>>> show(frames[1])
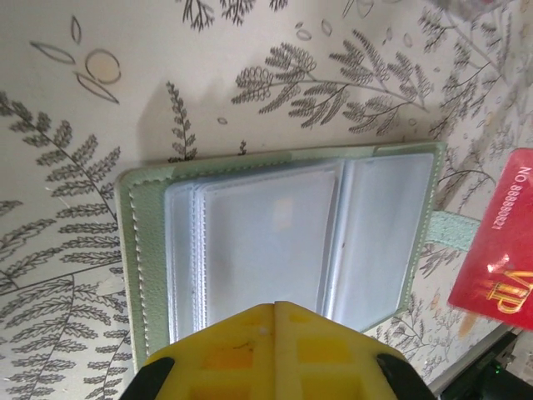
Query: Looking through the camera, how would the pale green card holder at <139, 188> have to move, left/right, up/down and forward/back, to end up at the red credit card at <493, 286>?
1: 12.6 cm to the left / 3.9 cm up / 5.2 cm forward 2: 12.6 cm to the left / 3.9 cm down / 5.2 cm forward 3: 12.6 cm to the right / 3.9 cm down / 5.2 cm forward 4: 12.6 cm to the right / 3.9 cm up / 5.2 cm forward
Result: 3
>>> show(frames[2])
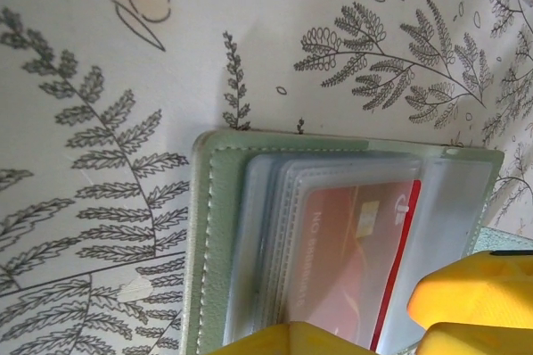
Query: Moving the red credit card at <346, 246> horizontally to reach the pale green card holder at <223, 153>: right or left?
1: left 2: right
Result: 1
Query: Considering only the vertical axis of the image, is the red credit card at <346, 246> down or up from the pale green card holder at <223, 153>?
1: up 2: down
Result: 2
